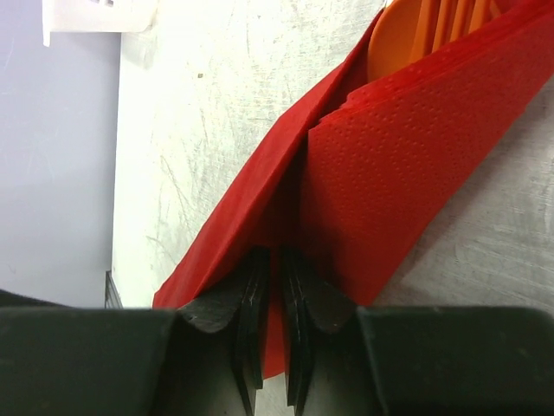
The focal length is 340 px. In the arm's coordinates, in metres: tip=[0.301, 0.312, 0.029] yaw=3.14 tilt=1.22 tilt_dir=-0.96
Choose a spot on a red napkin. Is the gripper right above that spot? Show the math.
Red napkin: pixel (347, 185)
Spot straight below the gripper: (305, 247)
Gap right in the image ≈ 0.057 m
Gap up in the image ≈ 0.024 m
Image right, in the arm's axes = (cos(yaw), sin(yaw)) = (cos(3.14), sin(3.14)) = (-1.000, 0.002)
Image up, in the arm's axes = (-sin(yaw), cos(yaw)) = (-0.002, -1.000)
Move = gap right × image right + gap up × image up = 0.057 × (-1.000, 0.002) + 0.024 × (-0.002, -1.000) = (-0.057, -0.024) m
Target = tip + move = (0.301, 0.312) + (-0.057, -0.024) = (0.244, 0.288) m
Distance to move = √((-0.057)² + (-0.024)²) = 0.062 m
Lined up (within 0.02 m)? 0.062 ≥ 0.02, so no
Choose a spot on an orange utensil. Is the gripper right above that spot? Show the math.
Orange utensil: pixel (412, 28)
Spot straight below the gripper: (305, 247)
Gap right in the image ≈ 0.067 m
Gap up in the image ≈ 0.069 m
Image right, in the arm's axes = (cos(yaw), sin(yaw)) = (cos(3.14), sin(3.14)) = (-1.000, 0.002)
Image up, in the arm's axes = (-sin(yaw), cos(yaw)) = (-0.002, -1.000)
Move = gap right × image right + gap up × image up = 0.067 × (-1.000, 0.002) + 0.069 × (-0.002, -1.000) = (-0.067, -0.069) m
Target = tip + move = (0.301, 0.312) + (-0.067, -0.069) = (0.234, 0.243) m
Distance to move = √((-0.067)² + (-0.069)²) = 0.096 m
Lined up (within 0.02 m)? 0.096 ≥ 0.02, so no
